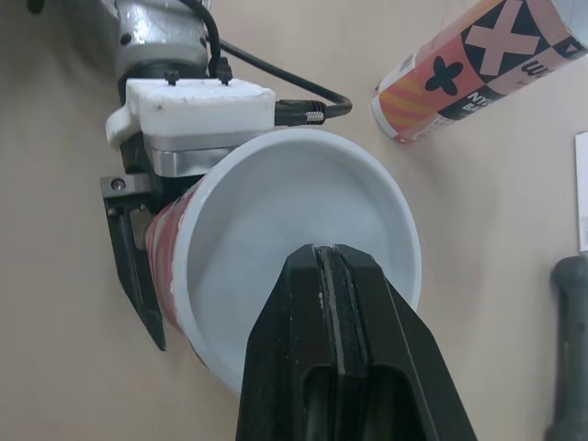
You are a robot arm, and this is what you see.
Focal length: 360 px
Operator: how far between the surface at x=229, y=299 and the surface at x=220, y=266
Robot: about 1.0 centimetres
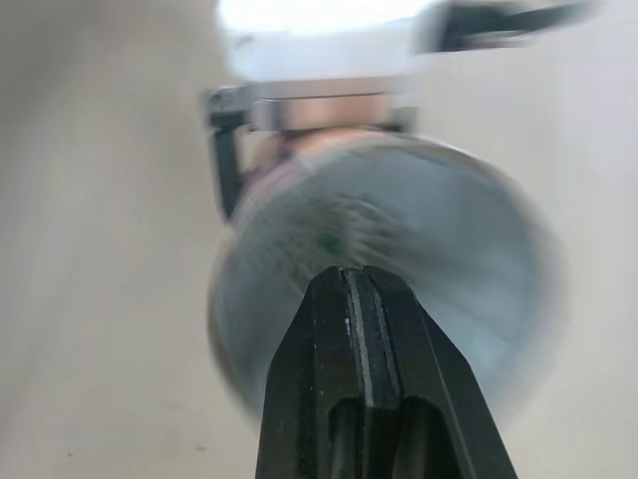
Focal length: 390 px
Operator: how far between the surface at x=217, y=119 and the surface at x=273, y=387
Robot: about 12.6 centimetres
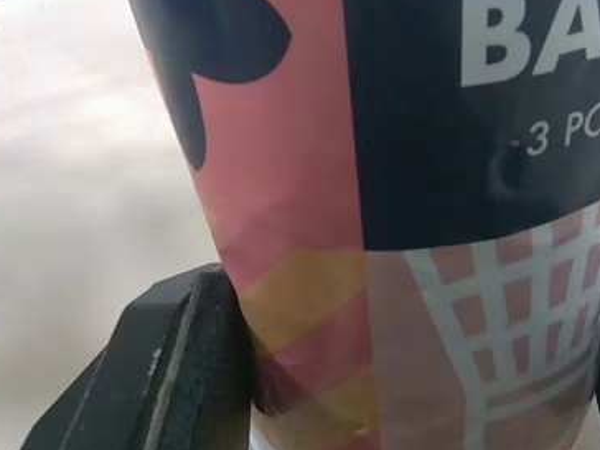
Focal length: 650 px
Operator: how far between the surface at x=292, y=79 and the surface at x=241, y=216
Robot: about 1.7 centimetres
